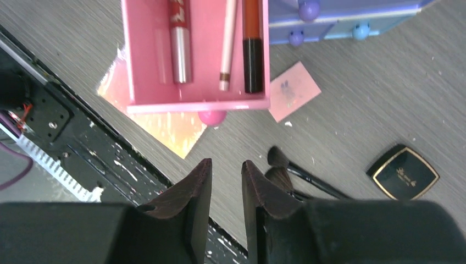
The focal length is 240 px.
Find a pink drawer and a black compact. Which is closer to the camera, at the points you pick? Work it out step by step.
Pink drawer: pixel (157, 96), depth ~ 15.4 cm
Black compact: pixel (401, 173), depth ~ 31.6 cm
Comparison: 15.4 < 31.6
Closer to the camera: pink drawer
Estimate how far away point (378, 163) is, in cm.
33.0
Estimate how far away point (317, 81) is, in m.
0.332
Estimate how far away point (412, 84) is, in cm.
31.6
